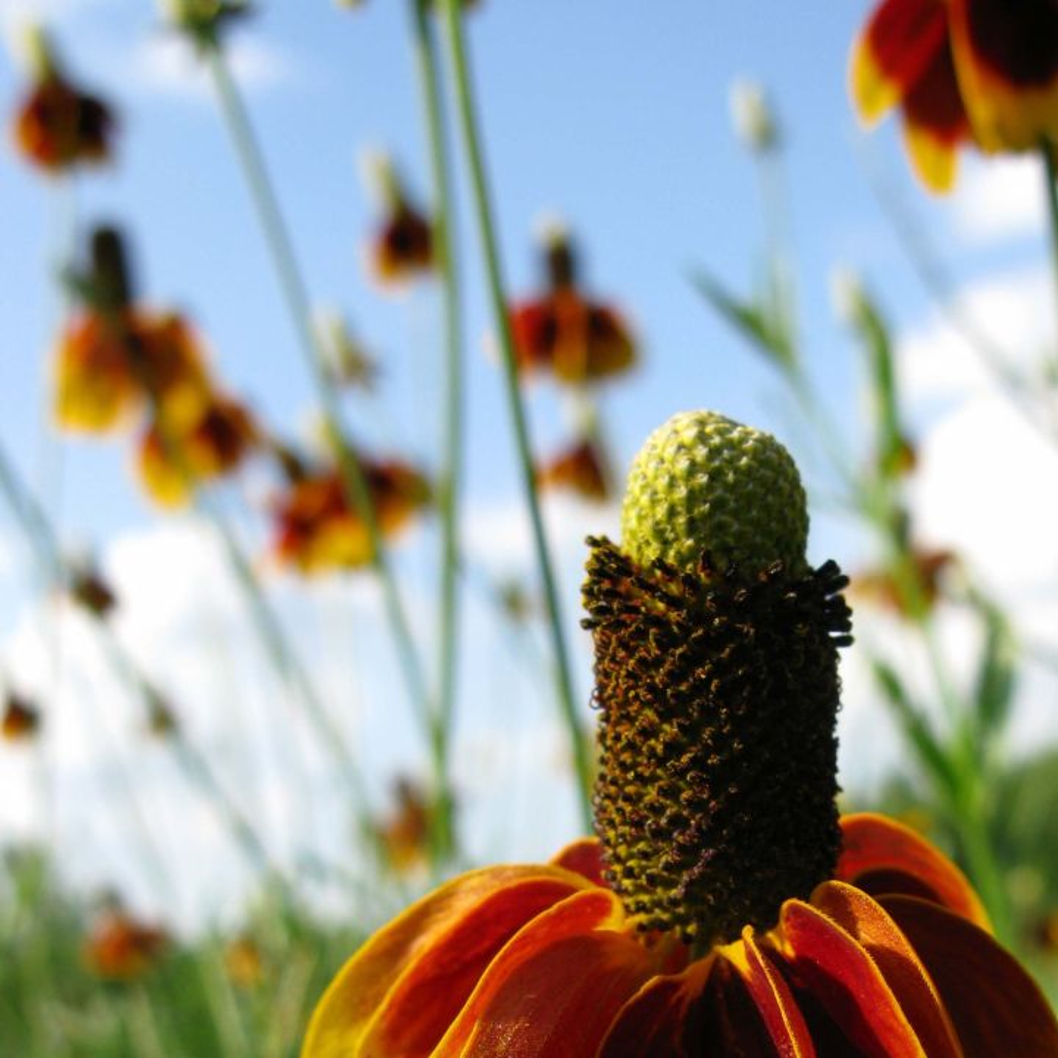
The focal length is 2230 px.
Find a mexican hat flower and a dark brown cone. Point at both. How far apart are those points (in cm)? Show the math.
Mexican hat flower: pixel (709, 1021), depth ≈ 10.7 cm
Dark brown cone: pixel (713, 738), depth ≈ 10.8 cm
Offset across the image ≈ 1.4 cm
Depth offset = 10.8 - 10.7 = 0.1 cm
Straight-line distance = sqrt(offset across the image^2 + depth offset^2) = sqrt(1.4^2 + 0.1^2) = 1.4 cm
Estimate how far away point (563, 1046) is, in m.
0.105
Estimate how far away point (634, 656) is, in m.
0.109
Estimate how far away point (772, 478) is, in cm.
10.5
